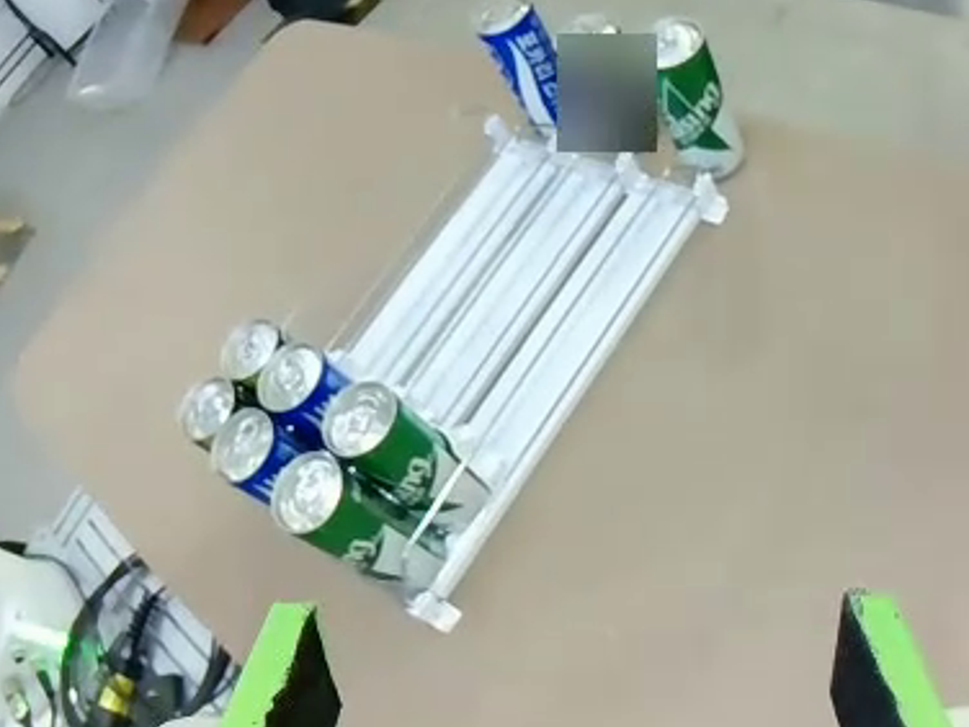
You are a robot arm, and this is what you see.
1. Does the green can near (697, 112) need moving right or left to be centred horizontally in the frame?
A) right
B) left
B
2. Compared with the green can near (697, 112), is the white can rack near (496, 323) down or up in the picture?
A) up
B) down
B
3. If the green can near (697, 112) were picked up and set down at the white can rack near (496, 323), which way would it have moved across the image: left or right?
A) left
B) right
A
